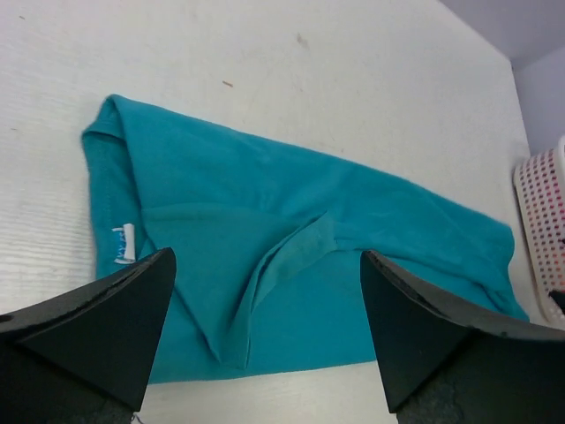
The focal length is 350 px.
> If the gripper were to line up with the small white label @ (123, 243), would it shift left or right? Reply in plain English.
Measured against the claw, the small white label @ (123, 243) lies left.
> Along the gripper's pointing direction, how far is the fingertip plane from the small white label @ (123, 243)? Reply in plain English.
The gripper's remaining advance to be level with the small white label @ (123, 243) is 5.0 cm.
